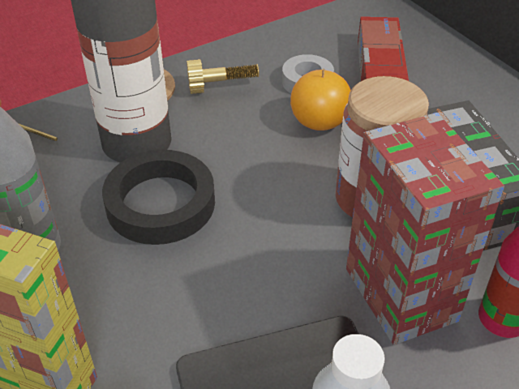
**Question:** Which of these is closer to the viewer: the bolt located at (x=216, y=74) or the box located at (x=419, y=224)?
[1] the box
[2] the bolt
**Answer:** 1

**Question:** What depth does the camera see the point at (x=383, y=82) at?
[1] 94 cm
[2] 64 cm
**Answer:** 2

**Question:** Which one is closer up, the point at (x=419, y=113) or the point at (x=21, y=267)?
[1] the point at (x=21, y=267)
[2] the point at (x=419, y=113)
**Answer:** 1

**Question:** how far is it the bolt located at (x=216, y=74) to the box located at (x=419, y=224)
[1] 10 cm
[2] 20 cm
[3] 40 cm
**Answer:** 3

**Question:** Next, the distance between the point at (x=383, y=82) and the point at (x=419, y=113).
[1] 3 cm
[2] 2 cm
[3] 5 cm
[4] 9 cm
**Answer:** 3

